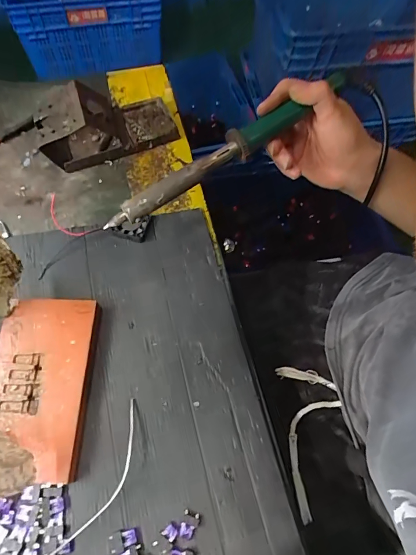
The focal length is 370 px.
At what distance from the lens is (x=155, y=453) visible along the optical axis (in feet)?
1.167

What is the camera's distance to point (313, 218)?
126.6 centimetres

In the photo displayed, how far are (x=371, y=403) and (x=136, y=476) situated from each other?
0.836 feet

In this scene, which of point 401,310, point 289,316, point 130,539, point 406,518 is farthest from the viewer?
point 289,316

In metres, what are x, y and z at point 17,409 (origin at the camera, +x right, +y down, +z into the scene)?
(-0.178, 0.123, 0.349)

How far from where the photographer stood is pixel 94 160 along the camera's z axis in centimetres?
48.8

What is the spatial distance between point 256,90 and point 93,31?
590mm

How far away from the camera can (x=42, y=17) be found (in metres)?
1.278

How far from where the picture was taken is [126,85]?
57.0 centimetres

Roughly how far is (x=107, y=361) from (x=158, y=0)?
4.729 ft

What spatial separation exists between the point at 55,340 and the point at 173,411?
139mm

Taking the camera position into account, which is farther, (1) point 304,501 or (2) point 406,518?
(1) point 304,501

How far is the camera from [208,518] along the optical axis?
33.5cm

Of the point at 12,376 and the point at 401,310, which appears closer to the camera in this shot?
the point at 12,376

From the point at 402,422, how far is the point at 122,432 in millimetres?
269

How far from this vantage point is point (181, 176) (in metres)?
0.336

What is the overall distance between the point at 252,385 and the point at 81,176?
1.117 feet

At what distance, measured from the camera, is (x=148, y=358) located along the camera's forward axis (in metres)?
0.394

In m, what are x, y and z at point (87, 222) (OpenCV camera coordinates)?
(-0.149, -0.069, 0.464)

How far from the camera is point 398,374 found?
0.404m

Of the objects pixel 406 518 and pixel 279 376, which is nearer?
pixel 406 518

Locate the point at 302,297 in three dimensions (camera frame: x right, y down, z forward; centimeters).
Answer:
(14.1, 2.9, 55.6)

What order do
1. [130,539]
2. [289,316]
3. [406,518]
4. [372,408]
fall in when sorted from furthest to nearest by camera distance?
[289,316] → [372,408] → [130,539] → [406,518]
